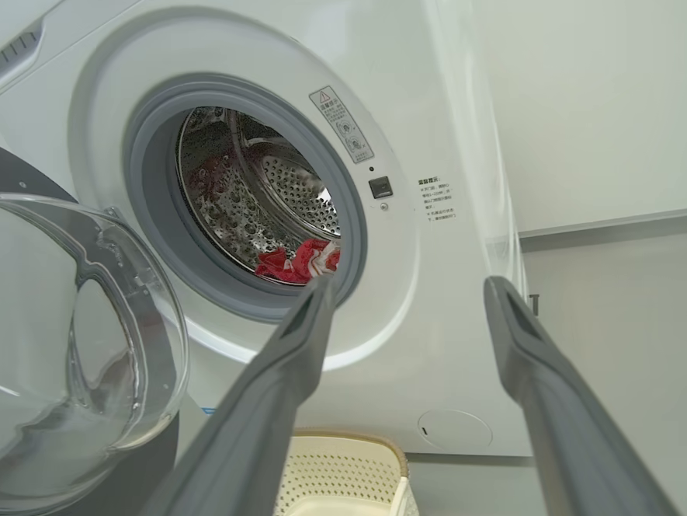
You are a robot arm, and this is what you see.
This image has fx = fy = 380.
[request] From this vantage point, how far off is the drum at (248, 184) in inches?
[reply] 32.3
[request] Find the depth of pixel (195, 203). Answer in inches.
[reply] 23.3
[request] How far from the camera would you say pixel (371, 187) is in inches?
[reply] 14.9
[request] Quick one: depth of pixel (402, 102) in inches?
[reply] 12.2
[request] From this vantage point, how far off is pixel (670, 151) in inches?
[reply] 27.9
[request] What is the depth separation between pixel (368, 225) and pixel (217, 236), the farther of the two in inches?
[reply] 8.1
